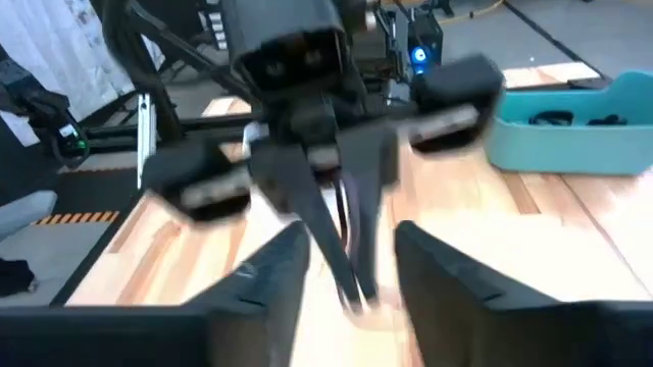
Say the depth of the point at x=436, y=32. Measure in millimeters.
1879 mm
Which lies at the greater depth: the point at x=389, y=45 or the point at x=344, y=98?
The point at x=389, y=45
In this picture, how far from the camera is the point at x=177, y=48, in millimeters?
488 mm
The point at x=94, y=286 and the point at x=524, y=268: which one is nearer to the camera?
The point at x=524, y=268
